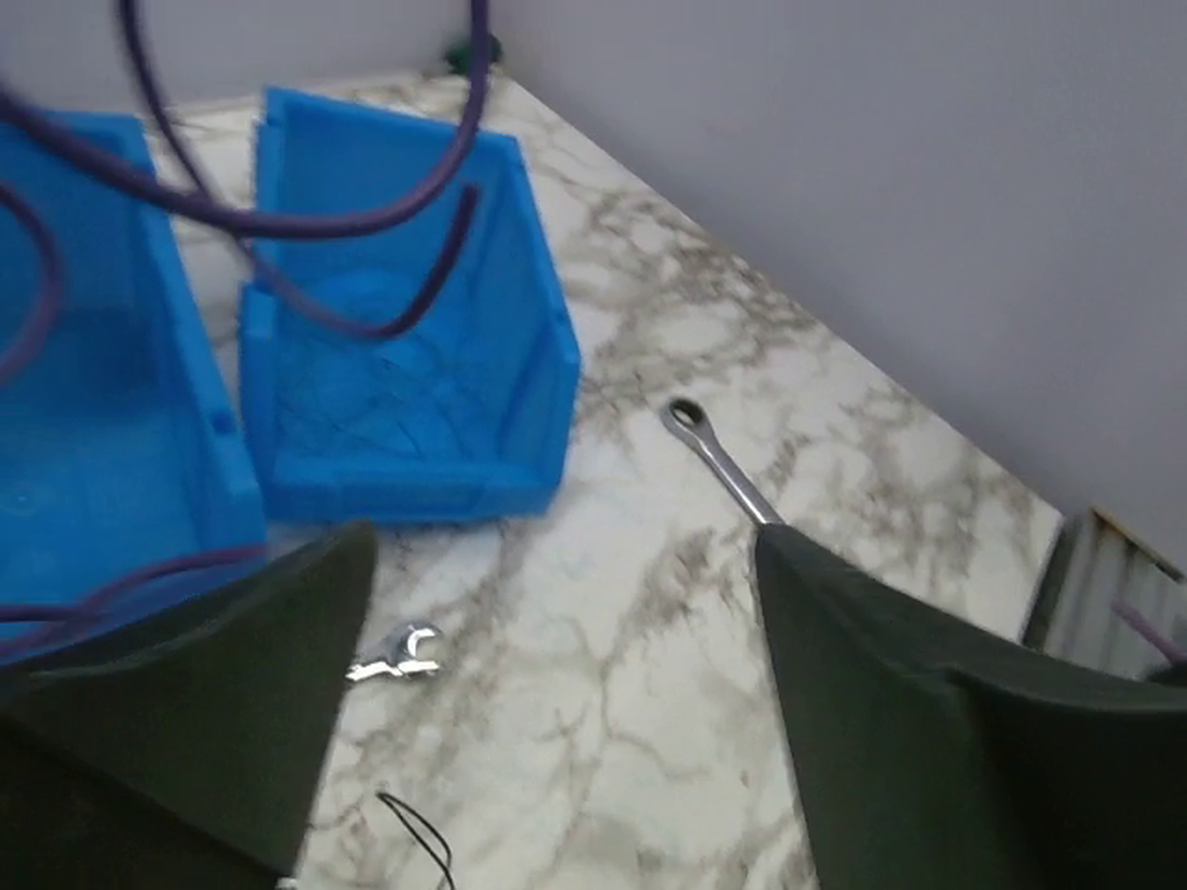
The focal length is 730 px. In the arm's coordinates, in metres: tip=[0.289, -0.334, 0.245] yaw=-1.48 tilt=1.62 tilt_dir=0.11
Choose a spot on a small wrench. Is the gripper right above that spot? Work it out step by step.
Small wrench: pixel (681, 416)
Going straight down, the gripper lands at: (409, 838)
Gap right in the image ≈ 0.141 m
Gap up in the image ≈ 0.284 m
Image right, in the arm's axes = (cos(yaw), sin(yaw)) = (cos(-1.48), sin(-1.48)) = (0.091, -0.996)
Image up, in the arm's axes = (-sin(yaw), cos(yaw)) = (0.996, 0.091)
Move = gap right · image right + gap up · image up = 0.141 · (0.091, -0.996) + 0.284 · (0.996, 0.091) = (0.296, -0.115) m
Goal = tip + move = (0.289, -0.334) + (0.296, -0.115) = (0.585, -0.449) m
Distance to move = √(0.296² + (-0.115)²) = 0.318 m
Lined up (within 0.02 m)? 0.318 ≥ 0.02, so no
